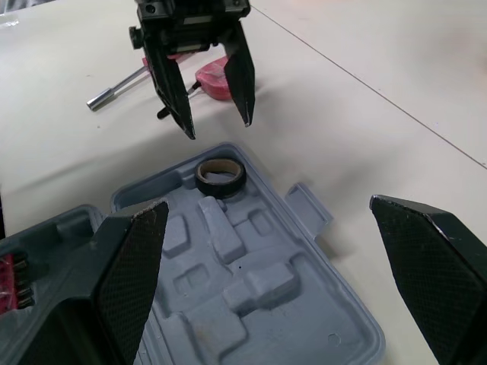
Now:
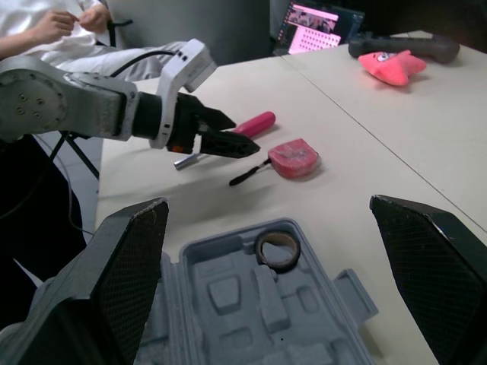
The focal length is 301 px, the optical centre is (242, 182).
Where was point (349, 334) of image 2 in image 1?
[307, 246]
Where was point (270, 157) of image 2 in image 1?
[199, 80]
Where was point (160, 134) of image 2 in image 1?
moved
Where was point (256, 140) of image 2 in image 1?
[180, 64]
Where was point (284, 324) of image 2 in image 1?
[240, 252]
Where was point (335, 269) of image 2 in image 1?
[285, 185]
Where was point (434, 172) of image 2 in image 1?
[371, 72]
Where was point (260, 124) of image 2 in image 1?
hidden
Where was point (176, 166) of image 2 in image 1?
[90, 107]
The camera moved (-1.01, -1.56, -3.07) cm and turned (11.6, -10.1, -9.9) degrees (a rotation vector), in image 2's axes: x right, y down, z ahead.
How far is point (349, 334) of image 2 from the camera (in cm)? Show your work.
In image 1: (307, 246)
Lens distortion: small
With the camera's turn undone = (307, 246) rotated by (-11.6, 10.1, 9.9) degrees = (353, 336)
Shift in x = 353 − 349 = 4 px, too small to triangulate
Depth ≈ 22.0 cm
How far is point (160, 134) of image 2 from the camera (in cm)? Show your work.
In image 1: it moved, so can't triangulate
Depth ≈ 31.2 cm
